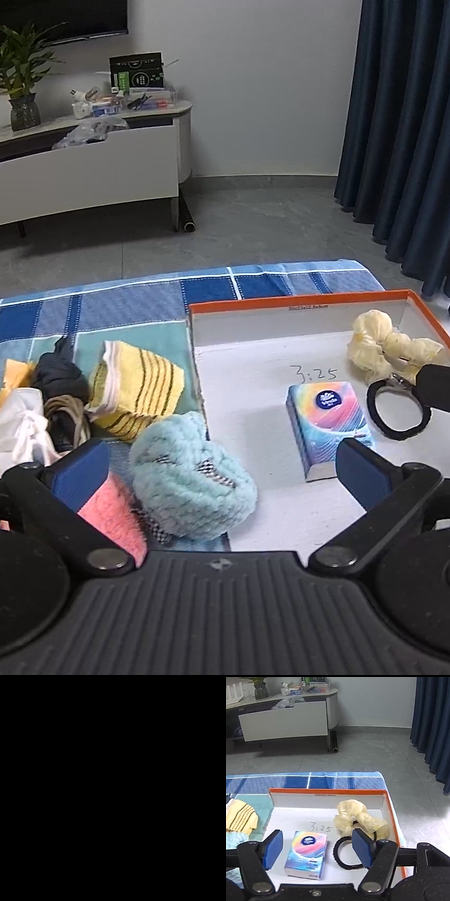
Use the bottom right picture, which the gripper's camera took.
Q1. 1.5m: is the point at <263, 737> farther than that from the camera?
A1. no

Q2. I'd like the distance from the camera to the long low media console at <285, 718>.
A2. around 1.123m

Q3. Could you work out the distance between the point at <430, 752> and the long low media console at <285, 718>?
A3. around 1.030m

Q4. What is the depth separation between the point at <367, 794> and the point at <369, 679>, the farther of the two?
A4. around 1.015m

